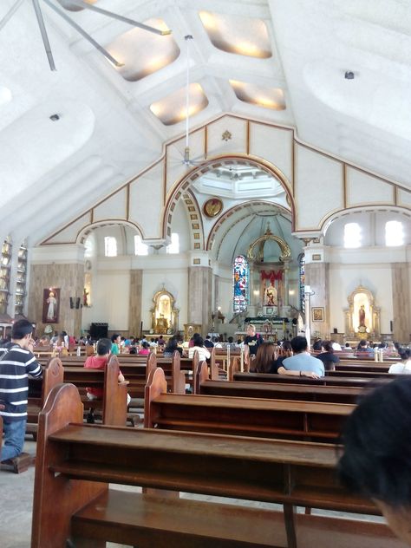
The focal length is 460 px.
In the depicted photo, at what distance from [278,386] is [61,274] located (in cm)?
1550

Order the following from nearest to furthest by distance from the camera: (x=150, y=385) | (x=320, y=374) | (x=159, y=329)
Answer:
(x=150, y=385), (x=320, y=374), (x=159, y=329)

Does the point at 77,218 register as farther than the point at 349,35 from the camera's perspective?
Yes

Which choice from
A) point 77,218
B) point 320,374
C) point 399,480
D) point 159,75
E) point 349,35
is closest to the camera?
point 399,480

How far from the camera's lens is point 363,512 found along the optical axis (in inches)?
73.5

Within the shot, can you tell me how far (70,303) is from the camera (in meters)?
18.4

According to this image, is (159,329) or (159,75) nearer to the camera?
(159,75)

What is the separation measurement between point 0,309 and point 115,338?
821 cm

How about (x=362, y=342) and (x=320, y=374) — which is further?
(x=362, y=342)

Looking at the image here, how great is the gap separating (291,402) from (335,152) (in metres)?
12.9

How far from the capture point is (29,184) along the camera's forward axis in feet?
45.7

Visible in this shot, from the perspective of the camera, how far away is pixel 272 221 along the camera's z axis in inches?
1019

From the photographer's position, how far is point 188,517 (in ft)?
7.17

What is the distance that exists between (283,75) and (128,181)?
7.17 meters

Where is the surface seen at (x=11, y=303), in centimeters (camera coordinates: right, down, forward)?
(-733, 110, 1728)

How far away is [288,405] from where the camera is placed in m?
3.39

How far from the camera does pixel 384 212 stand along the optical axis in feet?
66.7

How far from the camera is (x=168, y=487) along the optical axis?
6.65ft

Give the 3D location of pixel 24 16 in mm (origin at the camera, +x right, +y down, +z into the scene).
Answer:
(-3595, -5112, 9078)

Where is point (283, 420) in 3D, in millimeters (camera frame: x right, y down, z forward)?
(580, 1099, 3414)

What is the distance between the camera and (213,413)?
3.45 meters

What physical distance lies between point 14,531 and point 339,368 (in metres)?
5.52

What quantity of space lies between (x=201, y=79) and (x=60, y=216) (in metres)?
7.59
